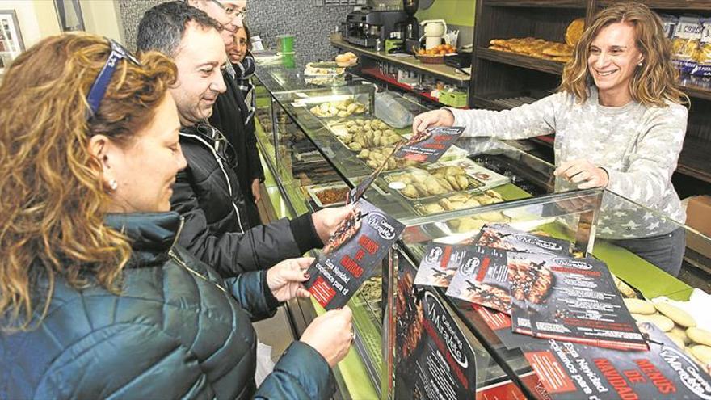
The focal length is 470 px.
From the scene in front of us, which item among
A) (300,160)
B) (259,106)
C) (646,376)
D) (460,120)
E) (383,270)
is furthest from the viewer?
(259,106)

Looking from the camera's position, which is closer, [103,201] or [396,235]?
[103,201]

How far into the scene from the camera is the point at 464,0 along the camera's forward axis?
4.93m

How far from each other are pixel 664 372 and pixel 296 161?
6.56 feet

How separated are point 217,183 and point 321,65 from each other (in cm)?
264

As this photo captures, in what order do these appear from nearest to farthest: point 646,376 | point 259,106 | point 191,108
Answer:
point 646,376
point 191,108
point 259,106

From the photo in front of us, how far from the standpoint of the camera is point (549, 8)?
12.8 ft

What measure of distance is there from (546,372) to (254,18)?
6.17m

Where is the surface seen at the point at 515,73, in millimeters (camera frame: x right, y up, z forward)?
(1419, 1121, 4172)

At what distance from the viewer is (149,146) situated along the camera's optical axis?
2.63ft

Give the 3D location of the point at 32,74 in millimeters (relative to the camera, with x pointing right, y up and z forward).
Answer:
(-499, 193, 725)

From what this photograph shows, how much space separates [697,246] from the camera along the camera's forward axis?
1226 mm

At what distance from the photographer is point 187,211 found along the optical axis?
1.35 meters

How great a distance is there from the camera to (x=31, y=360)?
697 millimetres

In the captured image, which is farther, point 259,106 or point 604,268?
point 259,106

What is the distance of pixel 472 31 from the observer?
15.9ft

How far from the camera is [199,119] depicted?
1.52 meters

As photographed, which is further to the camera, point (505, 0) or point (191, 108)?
point (505, 0)

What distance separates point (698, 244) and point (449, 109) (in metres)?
1.11

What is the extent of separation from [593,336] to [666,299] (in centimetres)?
53

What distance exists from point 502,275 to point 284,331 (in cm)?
152

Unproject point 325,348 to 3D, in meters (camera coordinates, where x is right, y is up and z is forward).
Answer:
(-0.07, -0.33, 1.03)

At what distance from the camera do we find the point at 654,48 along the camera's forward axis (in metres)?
1.76
